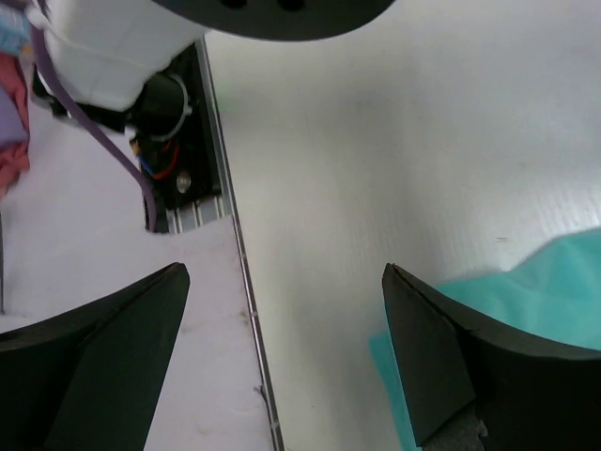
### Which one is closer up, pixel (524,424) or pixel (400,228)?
Pixel (524,424).

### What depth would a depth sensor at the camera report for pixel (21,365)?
2.4 in.

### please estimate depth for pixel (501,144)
9.2 in.

